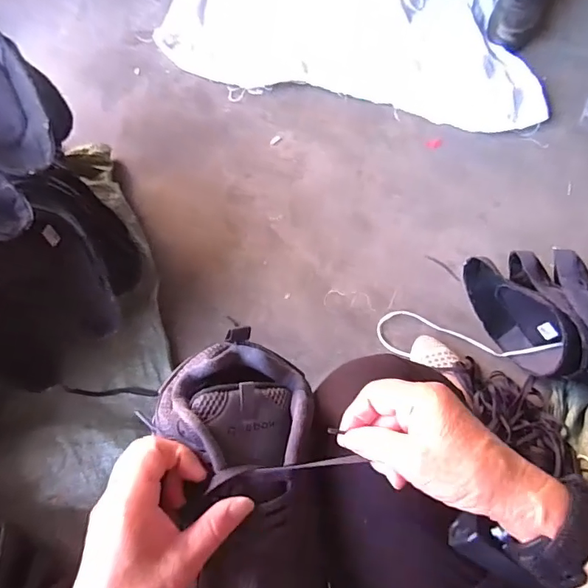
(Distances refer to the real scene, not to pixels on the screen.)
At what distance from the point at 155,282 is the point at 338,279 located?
0.329 meters

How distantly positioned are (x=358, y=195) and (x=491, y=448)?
740 millimetres

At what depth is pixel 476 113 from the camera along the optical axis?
99.1cm

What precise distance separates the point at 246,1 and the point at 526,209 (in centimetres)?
78.2

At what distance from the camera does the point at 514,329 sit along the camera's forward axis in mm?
808

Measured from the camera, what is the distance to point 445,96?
1.017m

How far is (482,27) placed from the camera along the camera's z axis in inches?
42.75

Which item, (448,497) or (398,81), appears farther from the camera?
(398,81)

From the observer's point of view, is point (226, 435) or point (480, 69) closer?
point (226, 435)

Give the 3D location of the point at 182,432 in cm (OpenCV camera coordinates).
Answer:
(-7.5, 9.6, 32.3)

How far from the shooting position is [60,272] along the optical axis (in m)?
0.811

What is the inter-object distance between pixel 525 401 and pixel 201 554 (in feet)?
2.104

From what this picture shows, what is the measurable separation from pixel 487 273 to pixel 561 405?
0.259 meters

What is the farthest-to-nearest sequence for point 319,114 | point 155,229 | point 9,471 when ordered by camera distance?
point 319,114, point 155,229, point 9,471

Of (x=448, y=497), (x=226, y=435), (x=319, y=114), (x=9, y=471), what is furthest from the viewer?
(x=319, y=114)

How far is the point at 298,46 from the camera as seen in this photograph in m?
1.083

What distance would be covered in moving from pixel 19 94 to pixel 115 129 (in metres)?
0.370

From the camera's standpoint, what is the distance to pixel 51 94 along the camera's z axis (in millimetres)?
787

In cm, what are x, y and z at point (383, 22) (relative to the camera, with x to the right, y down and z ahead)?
(20.6, -59.9, 109.7)

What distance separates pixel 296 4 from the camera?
1.138m

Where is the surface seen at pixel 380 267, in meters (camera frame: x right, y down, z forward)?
(0.166, -0.048, 0.878)

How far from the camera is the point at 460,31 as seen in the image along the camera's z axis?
1.063 meters

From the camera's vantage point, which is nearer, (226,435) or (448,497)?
(448,497)
